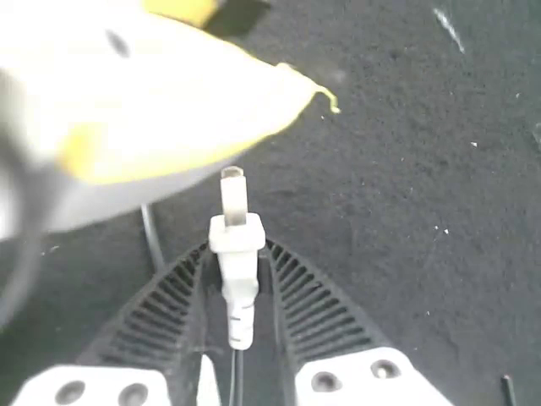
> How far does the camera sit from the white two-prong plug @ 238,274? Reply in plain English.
The camera is 11.7 cm from the white two-prong plug @ 238,274.
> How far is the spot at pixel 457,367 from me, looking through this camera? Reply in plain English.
Around 19.6 cm.
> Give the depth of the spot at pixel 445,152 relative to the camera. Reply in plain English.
It's roughly 22.6 cm from the lens.
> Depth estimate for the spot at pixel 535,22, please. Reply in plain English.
Looks like 27.6 cm.
